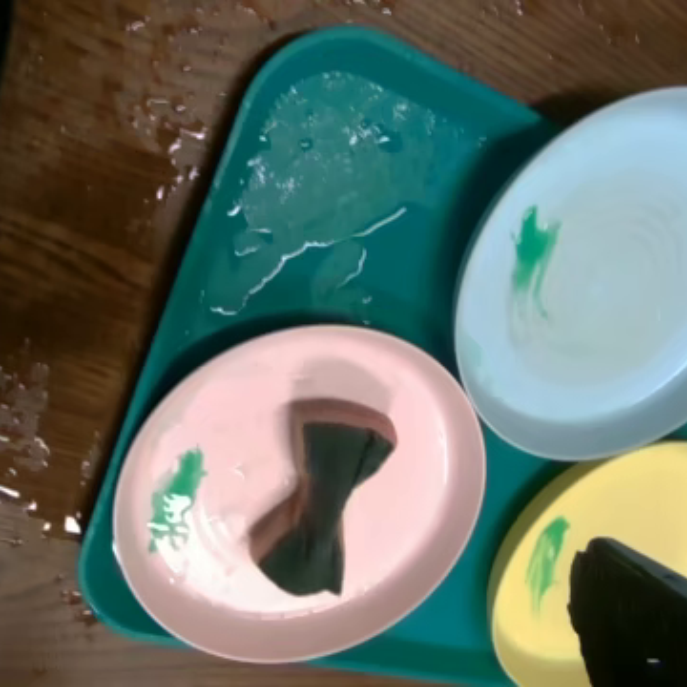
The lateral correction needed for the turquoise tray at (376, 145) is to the right.
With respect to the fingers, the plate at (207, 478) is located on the left.
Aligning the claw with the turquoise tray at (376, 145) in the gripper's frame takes 4.5 centimetres right and 3.1 centimetres up.
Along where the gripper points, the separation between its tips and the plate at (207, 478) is 17.4 centimetres.
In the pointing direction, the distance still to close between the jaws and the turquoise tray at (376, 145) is 21.5 centimetres.
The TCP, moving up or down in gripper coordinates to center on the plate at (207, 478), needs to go 12.0 centimetres down.
